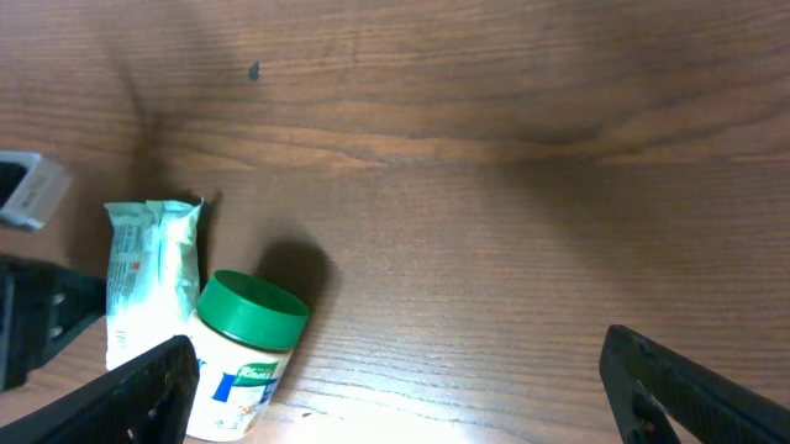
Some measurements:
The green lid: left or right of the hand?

left

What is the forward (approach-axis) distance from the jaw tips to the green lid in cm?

11.2

